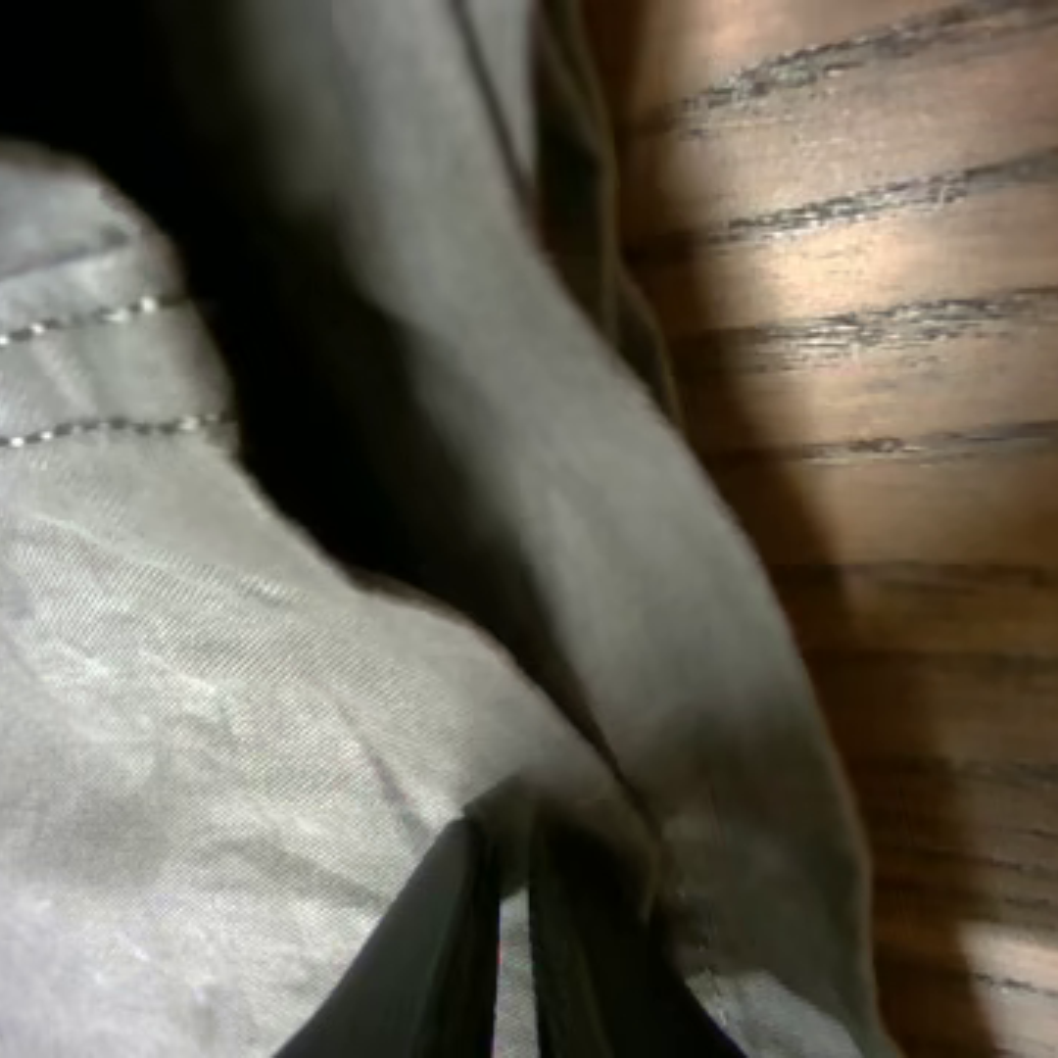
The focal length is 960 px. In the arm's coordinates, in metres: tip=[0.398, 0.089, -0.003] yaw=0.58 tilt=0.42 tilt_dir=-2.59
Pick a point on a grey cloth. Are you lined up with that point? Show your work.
Grey cloth: at (33, 750)
Going straight down, the gripper lands at: (537, 829)
Gap right in the image ≈ -0.079 m
Gap up in the image ≈ -0.015 m, ignoring height (the point only appears above the landing spot because of the viewpoint)
Image right, in the arm's axes = (cos(yaw), sin(yaw)) = (cos(0.58), sin(0.58)) = (0.836, 0.548)
Image up, in the arm's axes = (-sin(yaw), cos(yaw)) = (-0.548, 0.836)
Move = gap right * image right + gap up * image up = -0.079 * (0.836, 0.548) + (-0.015) * (-0.548, 0.836) = (-0.058, -0.056) m
Target = tip + move = (0.398, 0.089) + (-0.058, -0.056) = (0.340, 0.033) m
Distance to move = sqrt((-0.058)^2 + (-0.056)^2) = 0.081 m
Lined up (within 0.02 m)? 0.081 >= 0.02, so no
